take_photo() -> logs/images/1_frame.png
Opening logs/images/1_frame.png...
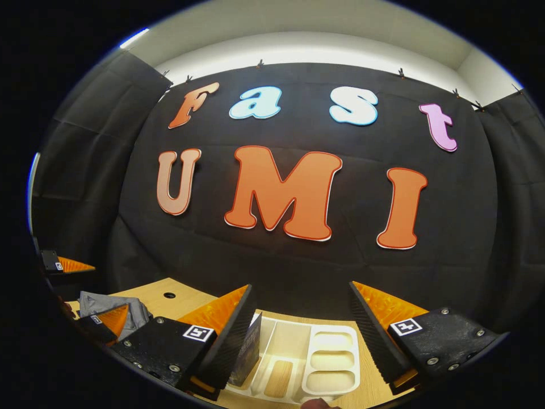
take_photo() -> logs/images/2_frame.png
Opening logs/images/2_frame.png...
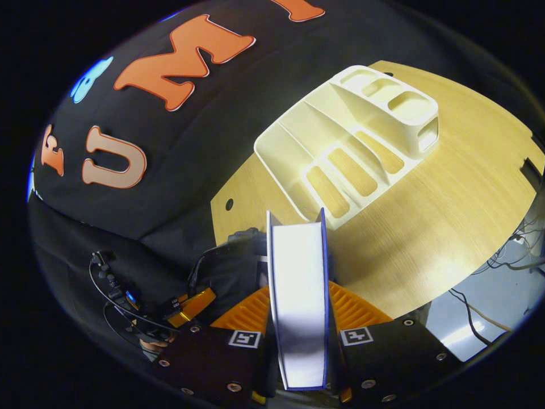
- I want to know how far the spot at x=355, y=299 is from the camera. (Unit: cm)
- 9.6cm, roughly.
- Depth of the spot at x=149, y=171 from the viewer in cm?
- Close to 57.7cm.
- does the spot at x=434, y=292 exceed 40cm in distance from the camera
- no
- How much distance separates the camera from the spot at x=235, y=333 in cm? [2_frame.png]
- It's 6.7cm away.
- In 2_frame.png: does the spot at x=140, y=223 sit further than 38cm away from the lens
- yes
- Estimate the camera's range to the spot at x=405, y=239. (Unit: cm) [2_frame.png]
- Maybe 26.9cm.
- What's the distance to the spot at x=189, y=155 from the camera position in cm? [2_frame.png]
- Roughly 61.4cm.
